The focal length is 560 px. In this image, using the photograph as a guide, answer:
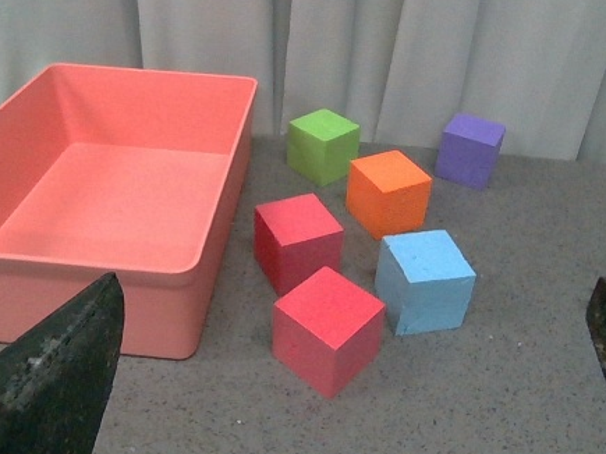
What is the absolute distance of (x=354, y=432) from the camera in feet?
1.290

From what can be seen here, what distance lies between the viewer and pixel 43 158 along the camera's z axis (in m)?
0.616

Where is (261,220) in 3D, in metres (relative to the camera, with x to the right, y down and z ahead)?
(-0.036, -0.006, 0.486)

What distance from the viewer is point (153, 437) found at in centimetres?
38.2

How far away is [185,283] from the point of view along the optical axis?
371 millimetres

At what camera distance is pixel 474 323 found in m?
0.482

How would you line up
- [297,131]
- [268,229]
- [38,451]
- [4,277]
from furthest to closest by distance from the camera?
[297,131]
[268,229]
[4,277]
[38,451]

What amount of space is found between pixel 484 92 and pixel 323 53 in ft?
0.676

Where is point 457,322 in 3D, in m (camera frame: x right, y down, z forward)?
(0.130, 0.080, 0.473)

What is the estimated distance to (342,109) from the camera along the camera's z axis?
0.711m

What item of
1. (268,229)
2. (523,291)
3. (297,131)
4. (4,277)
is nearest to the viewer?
(4,277)

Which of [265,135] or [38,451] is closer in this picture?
[38,451]

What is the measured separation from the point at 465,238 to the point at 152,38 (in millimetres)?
444

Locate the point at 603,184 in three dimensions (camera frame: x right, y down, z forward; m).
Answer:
(0.370, -0.053, 0.679)

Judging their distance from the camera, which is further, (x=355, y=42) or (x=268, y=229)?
(x=355, y=42)

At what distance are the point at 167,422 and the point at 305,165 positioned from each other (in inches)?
13.41

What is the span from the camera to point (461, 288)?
0.447m

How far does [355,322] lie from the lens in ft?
1.300

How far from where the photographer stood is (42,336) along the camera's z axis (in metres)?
0.080

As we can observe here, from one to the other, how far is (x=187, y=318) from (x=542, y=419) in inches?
10.52

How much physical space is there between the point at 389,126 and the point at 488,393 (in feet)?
1.260

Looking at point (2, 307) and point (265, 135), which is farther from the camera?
point (265, 135)

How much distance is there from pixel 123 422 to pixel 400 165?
0.346 metres
